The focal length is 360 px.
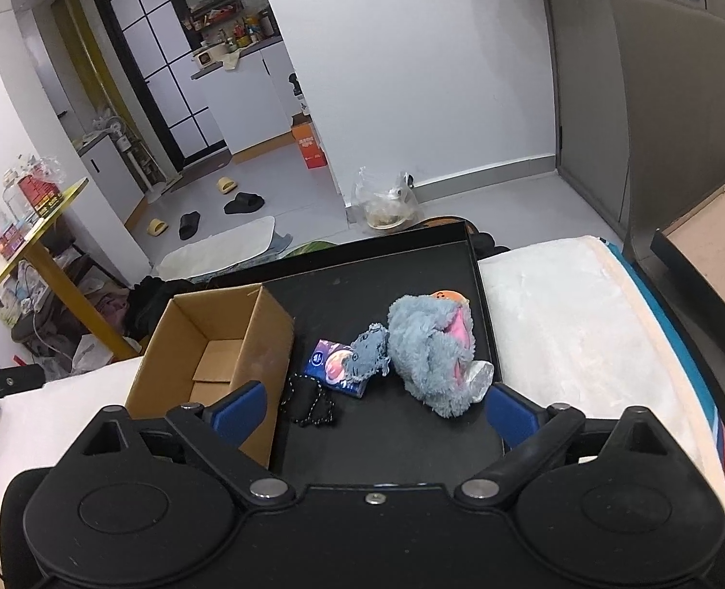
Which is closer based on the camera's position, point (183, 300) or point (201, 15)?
point (183, 300)

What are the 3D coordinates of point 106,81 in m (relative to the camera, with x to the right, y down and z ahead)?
(-2.132, -1.756, 2.000)

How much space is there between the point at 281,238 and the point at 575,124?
4.127ft

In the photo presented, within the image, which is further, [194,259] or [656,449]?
[194,259]

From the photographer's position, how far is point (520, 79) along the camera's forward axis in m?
1.043

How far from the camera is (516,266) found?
414mm

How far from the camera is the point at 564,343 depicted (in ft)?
1.051

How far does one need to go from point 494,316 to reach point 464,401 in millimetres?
126

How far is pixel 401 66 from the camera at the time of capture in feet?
3.323

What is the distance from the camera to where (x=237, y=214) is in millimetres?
1776

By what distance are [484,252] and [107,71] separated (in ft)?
10.344

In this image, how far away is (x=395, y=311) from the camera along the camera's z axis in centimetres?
37.5

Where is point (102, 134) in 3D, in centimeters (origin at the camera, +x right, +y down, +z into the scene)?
(-198.7, -121.3, 199.3)

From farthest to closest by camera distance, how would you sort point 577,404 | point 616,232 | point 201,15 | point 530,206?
point 201,15, point 530,206, point 616,232, point 577,404

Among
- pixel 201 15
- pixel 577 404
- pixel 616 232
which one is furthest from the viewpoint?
pixel 201 15

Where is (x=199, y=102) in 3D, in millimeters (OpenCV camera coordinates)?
(-1328, -1558, 2397)

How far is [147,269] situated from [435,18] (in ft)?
5.657

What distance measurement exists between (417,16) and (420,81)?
23.8 centimetres

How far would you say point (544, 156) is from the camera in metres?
1.263

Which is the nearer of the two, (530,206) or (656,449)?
(656,449)

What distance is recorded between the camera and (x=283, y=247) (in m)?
1.433

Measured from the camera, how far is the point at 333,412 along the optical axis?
35.6 centimetres

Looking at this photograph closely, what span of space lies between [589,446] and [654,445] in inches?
0.73
